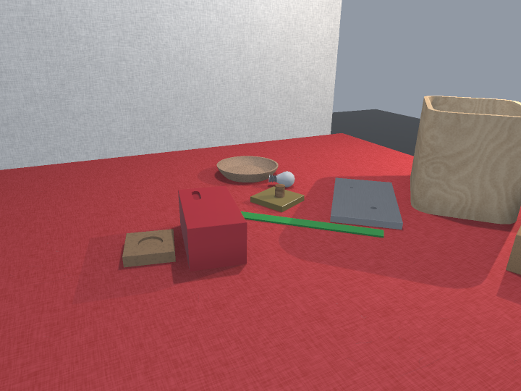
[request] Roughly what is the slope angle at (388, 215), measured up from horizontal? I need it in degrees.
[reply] ~0 deg
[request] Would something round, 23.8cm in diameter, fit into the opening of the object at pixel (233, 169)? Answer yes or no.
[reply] No
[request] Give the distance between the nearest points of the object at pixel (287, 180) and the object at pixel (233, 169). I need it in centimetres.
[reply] ~1.1cm
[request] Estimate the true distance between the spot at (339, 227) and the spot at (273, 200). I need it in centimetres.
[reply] ~14.1cm
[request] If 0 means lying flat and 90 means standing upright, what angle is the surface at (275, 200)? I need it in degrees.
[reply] ~4 deg
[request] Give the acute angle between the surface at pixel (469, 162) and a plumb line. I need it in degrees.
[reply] ~0 deg
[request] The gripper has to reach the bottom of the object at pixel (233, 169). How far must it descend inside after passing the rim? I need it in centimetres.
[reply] ~1.8cm
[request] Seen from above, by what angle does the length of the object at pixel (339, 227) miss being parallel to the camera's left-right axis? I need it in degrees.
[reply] ~16 deg
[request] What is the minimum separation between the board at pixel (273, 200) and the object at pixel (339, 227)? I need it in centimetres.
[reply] ~2.4cm
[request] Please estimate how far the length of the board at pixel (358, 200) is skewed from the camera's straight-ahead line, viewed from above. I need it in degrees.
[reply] ~12 deg
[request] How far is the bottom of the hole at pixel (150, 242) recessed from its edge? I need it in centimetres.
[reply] ~0.4cm
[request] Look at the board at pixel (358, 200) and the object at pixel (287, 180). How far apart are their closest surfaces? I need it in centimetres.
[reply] ~8.2cm
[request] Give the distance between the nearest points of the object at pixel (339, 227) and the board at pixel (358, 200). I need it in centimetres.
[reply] ~1.1cm
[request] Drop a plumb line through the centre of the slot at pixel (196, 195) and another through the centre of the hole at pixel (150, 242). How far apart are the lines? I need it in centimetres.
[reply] ~8.6cm
